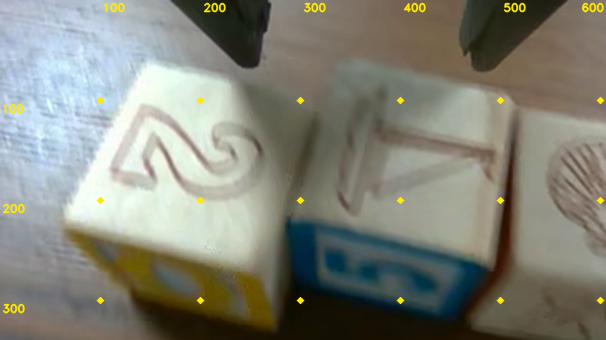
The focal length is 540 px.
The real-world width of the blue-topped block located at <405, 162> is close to 29 mm.
